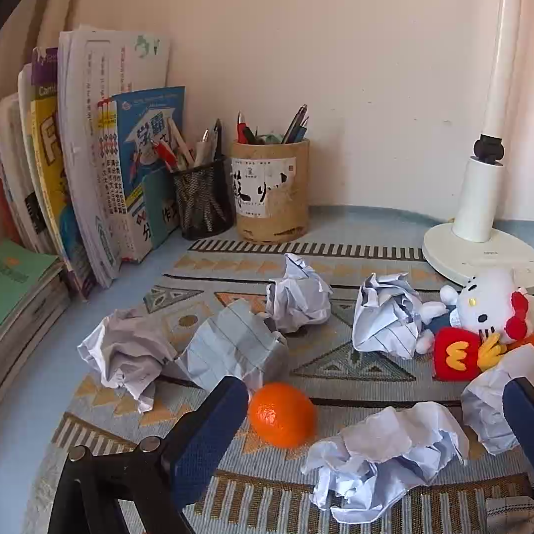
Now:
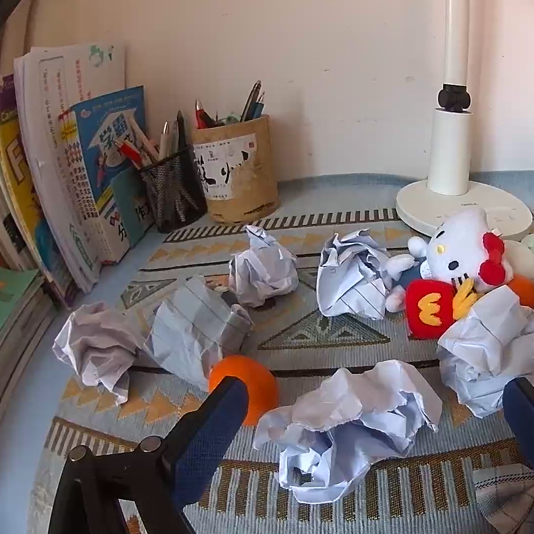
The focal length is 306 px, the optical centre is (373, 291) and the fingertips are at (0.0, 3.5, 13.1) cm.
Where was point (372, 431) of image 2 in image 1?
[407, 462]
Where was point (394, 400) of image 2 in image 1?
[431, 437]
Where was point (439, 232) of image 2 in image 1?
[471, 285]
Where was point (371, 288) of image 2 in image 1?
[405, 331]
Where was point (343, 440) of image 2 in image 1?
[382, 469]
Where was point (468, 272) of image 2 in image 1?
[494, 326]
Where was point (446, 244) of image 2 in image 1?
[477, 297]
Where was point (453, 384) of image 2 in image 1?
[474, 425]
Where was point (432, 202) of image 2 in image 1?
[457, 248]
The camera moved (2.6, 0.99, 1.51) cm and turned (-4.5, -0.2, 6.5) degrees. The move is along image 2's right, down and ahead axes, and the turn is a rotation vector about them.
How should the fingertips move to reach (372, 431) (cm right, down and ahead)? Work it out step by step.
In image 1: (407, 462)
Lens distortion: too large to triangulate
Depth by eye ≈ 11.9 cm
Right of the camera ≈ 0.0 cm
Down from the camera ≈ 5.9 cm
Offset = (right, down, depth) - fingertips = (0.0, 5.9, 11.9) - (0.0, 3.5, 13.1) = (0.0, 2.4, -1.2) cm
Between the fingers? no
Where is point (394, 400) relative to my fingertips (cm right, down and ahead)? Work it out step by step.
In image 1: (431, 437)
Lens distortion: too large to triangulate
Depth by eye ≈ 11.7 cm
Right of the camera ≈ 0.8 cm
Down from the camera ≈ 4.4 cm
Offset = (right, down, depth) - fingertips = (0.8, 4.4, 11.7) - (0.0, 3.5, 13.1) = (0.8, 0.9, -1.4) cm
Between the fingers? yes
